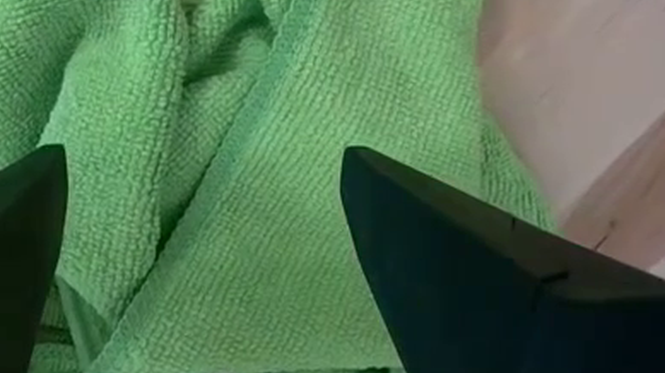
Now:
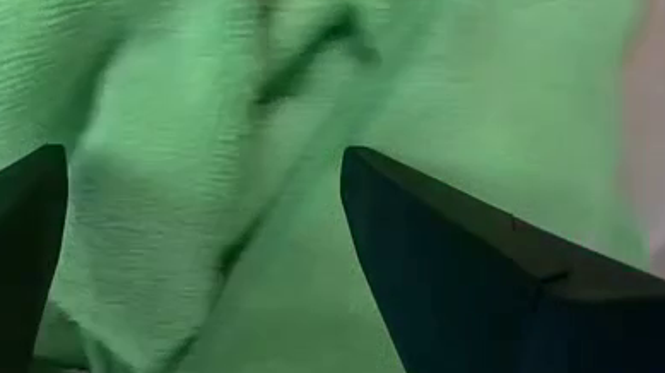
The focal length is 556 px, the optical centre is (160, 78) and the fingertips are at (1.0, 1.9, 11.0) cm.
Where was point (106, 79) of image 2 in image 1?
[66, 64]
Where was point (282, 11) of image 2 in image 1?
[204, 5]
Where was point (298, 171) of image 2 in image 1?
[227, 135]
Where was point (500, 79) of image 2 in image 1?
[381, 48]
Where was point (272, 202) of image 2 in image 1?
[209, 159]
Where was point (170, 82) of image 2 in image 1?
[116, 64]
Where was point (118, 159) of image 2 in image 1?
[79, 130]
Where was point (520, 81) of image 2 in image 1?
[398, 49]
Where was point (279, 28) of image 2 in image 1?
[201, 18]
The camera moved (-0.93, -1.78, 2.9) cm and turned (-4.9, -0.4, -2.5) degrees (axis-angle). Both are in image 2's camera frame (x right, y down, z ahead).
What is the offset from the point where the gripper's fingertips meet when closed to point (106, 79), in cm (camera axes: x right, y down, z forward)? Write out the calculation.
In image 1: (66, 64)
Lens distortion: small
Without the rotation = (66, 64) rotated by (4.9, 0.4, 2.5) degrees = (71, 12)
Shift in y = 12 - 79 = -67 px
Pixels from centre = 12 - 78 = -66 px
Depth = (focal length · move down - pixels from centre · move ahead) / shift = (556 · (-1.78) - (-66) · 2.9) / (-67) = (-989.68 - (-191.4)) / (-67) = -798.28 / (-67) = 11.9 cm
Right of the camera = (x - centre x) · depth / focal length = (106 - 160) · 11.9 / 556 = -1.2 cm
Down from the camera = (y - centre y) · depth / focal length = (79 - 78) · 11.9 / 556 = 0.0 cm
From the fingertips = (right, down, depth) - fingertips = (-1.2, 0.0, 11.9) - (1.0, 1.9, 11.0) = (-2.2, -1.9, 0.9) cm
Would the fingertips close on that exact spot? no
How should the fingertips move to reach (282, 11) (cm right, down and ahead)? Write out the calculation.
In image 1: (204, 5)
Lens distortion: small
Without the rotation = (204, 5) rotated by (4.9, 0.4, 2.5) degrees = (213, -42)
Shift in x = 213 - 282 = -69 px
Pixels from centre = 213 - 160 = 53 px
Depth = (focal length · move right - pixels from centre · move ahead) / shift = (556 · (-0.93) - 53 · 2.9) / (-69) = (-517.08 - 153.7) / (-69) = -670.78 / (-69) = 9.7 cm
Right of the camera = (x - centre x) · depth / focal length = (282 - 160) · 9.7 / 556 = 2.1 cm
Down from the camera = (y - centre y) · depth / focal length = (11 - 78) · 9.7 / 556 = -1.2 cm
From the fingertips = (right, down, depth) - fingertips = (2.1, -1.2, 9.7) - (1.0, 1.9, 11.0) = (1.1, -3.1, -1.3) cm
Would the fingertips close on that exact spot? no
